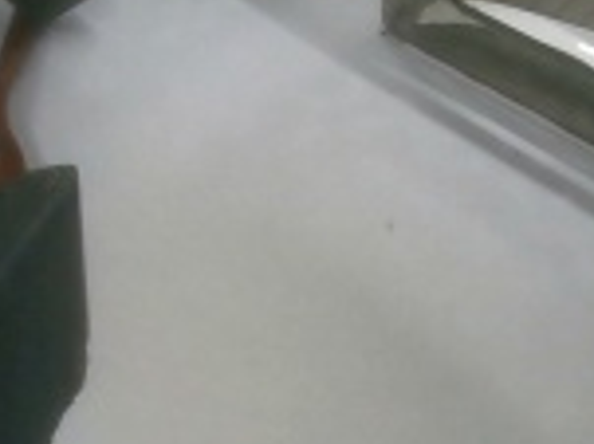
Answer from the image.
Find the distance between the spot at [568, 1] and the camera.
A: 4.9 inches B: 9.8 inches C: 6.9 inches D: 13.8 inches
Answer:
B: 9.8 inches
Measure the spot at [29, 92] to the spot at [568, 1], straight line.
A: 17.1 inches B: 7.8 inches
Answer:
B: 7.8 inches
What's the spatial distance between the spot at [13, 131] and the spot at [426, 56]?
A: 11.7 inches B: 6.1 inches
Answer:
B: 6.1 inches
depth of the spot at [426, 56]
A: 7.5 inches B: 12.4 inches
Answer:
B: 12.4 inches
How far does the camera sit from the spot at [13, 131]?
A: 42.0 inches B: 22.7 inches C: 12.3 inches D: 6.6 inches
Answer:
C: 12.3 inches
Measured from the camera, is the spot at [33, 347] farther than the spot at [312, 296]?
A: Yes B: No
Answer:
B: No
